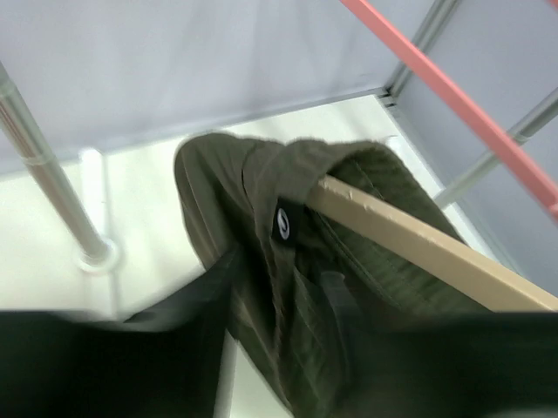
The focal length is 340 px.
What's the z-distance of the waistband cloth seen at [292, 322] from the camera?
Options: 21.5 cm | 51.0 cm | 33.1 cm | 13.9 cm
Answer:
13.9 cm
Checking: how far is the point at [331, 117] from my camera right now?
Options: 71.4 cm | 8.4 cm | 17.2 cm | 35.0 cm
Answer:
71.4 cm
Under 100 cm from the camera, the point at [278, 30]?
Options: No | Yes
Answer:
Yes
Find the depth of the point at [94, 63].
Options: 45.3 cm | 13.0 cm | 24.3 cm
Answer:
45.3 cm
What's the distance to the point at [527, 151] from the camera position?
Options: 59.0 cm | 39.2 cm | 88.8 cm
Answer:
59.0 cm
Compared with the point at [336, 195], is the point at [472, 153] farther from the camera?
Options: Yes | No
Answer:
Yes
Can you tell how far the point at [452, 178] is from the camera?
Options: 73.0 cm | 45.0 cm
Answer:
73.0 cm
